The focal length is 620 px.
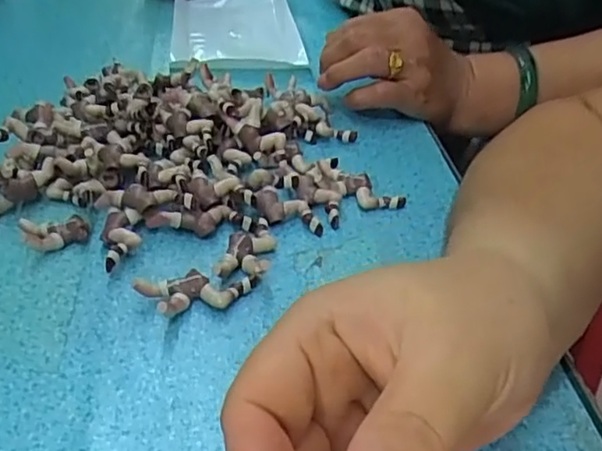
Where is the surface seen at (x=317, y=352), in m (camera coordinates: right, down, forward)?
(0.005, 0.035, 0.170)

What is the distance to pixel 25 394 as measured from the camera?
10.18 inches

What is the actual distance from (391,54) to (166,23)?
0.27 metres

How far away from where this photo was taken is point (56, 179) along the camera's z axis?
0.37m

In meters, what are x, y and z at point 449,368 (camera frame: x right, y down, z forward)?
(0.037, 0.035, 0.156)

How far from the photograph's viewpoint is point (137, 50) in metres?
0.56

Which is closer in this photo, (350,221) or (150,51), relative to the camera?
(350,221)

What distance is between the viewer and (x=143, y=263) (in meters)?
0.33

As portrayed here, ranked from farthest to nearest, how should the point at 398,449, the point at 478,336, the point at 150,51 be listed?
the point at 150,51, the point at 478,336, the point at 398,449

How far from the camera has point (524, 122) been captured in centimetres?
34.5

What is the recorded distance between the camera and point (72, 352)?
10.97 inches

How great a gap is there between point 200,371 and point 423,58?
0.27m

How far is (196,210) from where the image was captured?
0.34 m

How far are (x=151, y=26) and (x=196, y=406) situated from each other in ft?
1.45

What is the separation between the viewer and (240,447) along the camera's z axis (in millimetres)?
149

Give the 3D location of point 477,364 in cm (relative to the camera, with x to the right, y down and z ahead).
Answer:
(4.4, 3.5, 15.9)

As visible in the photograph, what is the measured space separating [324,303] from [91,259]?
7.51 inches

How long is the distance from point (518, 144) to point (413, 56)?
5.57 inches

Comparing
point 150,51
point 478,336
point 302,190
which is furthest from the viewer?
point 150,51

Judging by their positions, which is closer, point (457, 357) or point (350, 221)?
point (457, 357)

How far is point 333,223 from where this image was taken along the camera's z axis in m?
0.36

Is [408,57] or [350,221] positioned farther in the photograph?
[408,57]

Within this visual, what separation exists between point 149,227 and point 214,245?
0.125 feet
